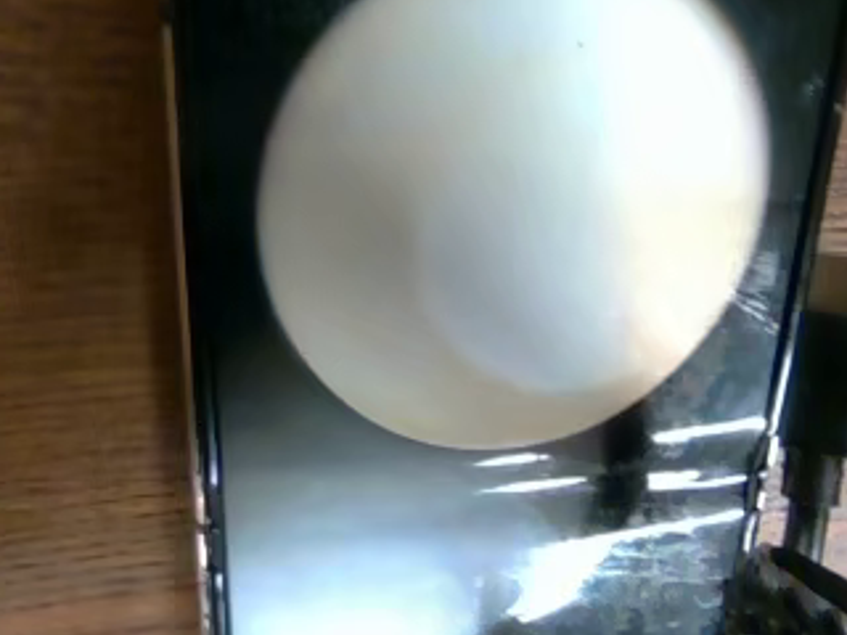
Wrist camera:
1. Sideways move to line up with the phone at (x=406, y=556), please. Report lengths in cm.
Right 0.8 cm.
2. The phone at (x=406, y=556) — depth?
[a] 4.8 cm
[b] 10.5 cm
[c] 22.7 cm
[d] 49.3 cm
b
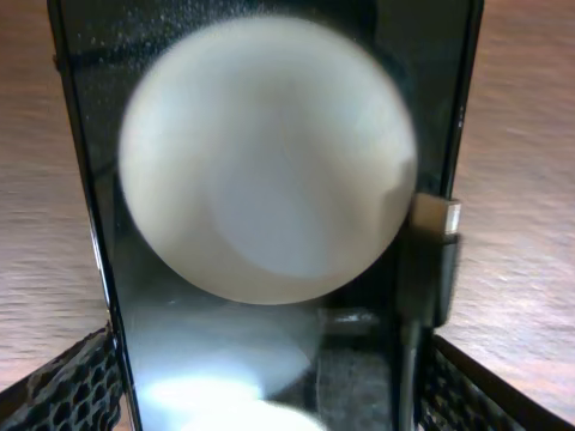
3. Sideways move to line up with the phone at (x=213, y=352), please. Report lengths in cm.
Left 1.4 cm.
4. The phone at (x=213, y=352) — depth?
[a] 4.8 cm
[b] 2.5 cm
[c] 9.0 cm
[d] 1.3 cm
c
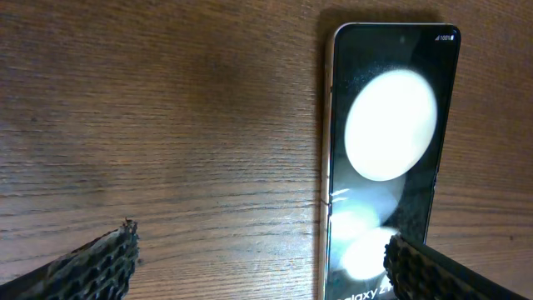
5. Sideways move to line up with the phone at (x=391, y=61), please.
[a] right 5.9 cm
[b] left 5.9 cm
a
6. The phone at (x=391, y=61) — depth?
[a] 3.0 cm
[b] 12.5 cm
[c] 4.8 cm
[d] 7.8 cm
b
